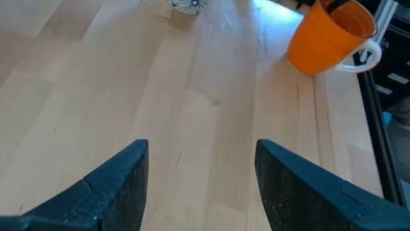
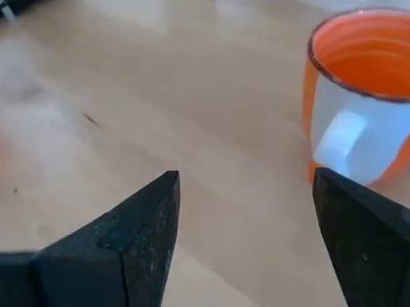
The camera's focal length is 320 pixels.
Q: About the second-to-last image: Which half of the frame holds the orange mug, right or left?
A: Right.
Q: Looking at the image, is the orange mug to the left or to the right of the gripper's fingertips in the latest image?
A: Right.
